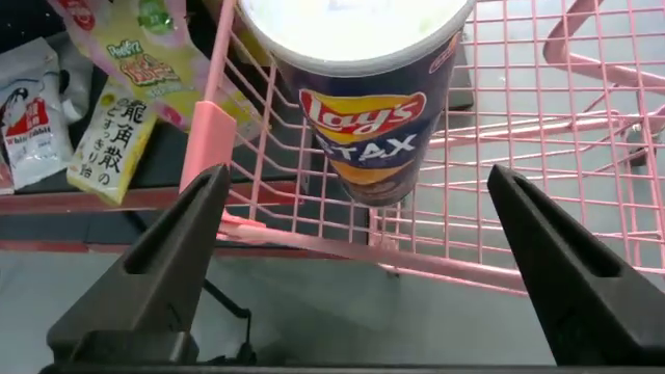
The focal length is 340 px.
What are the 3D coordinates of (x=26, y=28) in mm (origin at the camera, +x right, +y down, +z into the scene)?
(-530, -281, 594)

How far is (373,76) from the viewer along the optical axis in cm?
9.0

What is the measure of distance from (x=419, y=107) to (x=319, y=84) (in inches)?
1.65

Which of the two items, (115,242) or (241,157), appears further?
(115,242)

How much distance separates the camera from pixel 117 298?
7.1 cm

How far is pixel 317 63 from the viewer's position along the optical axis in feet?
0.29

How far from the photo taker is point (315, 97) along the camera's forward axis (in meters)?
0.11

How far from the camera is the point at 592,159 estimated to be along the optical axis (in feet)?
2.92

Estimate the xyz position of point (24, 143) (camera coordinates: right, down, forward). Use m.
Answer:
(-0.482, -0.071, 0.536)

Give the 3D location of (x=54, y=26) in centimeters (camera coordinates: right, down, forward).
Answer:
(-47.5, -28.1, 58.5)

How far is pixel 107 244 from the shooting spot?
1004 mm

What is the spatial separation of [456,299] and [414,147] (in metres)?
0.74

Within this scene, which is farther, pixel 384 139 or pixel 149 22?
pixel 149 22

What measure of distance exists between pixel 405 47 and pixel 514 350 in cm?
86.6

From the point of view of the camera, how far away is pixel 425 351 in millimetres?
797

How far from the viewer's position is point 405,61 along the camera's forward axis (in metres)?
0.09

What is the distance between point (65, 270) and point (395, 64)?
1.37 m

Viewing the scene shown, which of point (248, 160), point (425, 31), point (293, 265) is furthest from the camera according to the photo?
point (293, 265)

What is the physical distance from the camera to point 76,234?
40.99 inches

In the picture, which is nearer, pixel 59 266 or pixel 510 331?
pixel 510 331

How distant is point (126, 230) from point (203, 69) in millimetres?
847

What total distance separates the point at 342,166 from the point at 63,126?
0.55m

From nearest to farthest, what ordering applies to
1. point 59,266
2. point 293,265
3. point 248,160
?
1. point 248,160
2. point 293,265
3. point 59,266
